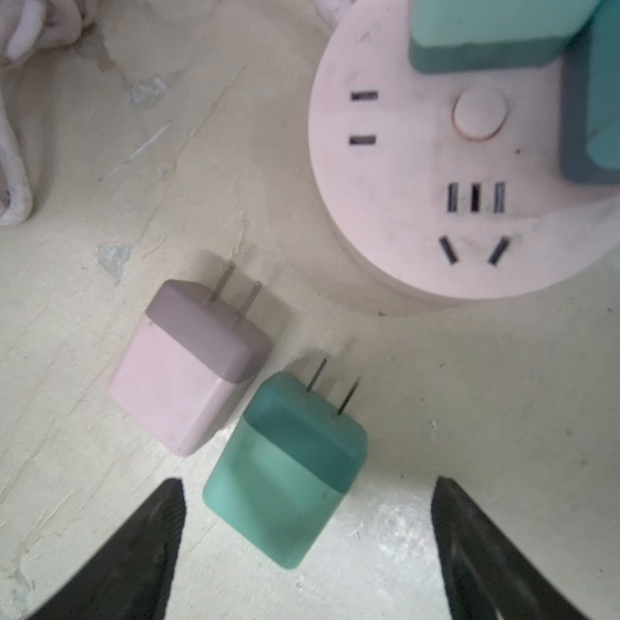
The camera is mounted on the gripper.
The pink plug at (189,365) lies, in relation to the green plug at (284,466), on the left side of it in the image.
With respect to the round socket, the pink plug at (189,365) is positioned to the left in the frame.
If the robot picked up the free two-slot outlet, it would carry it to the pink plug at (189,365) by moving it to the left in the frame.
Gripper direction (vertical, image) to get closer to the round socket: up.
best vertical move in the frame to get away from the pink plug at (189,365): down
Sliding the pink plug at (189,365) over to the green plug at (284,466) would move it in the image in this vertical direction: down.
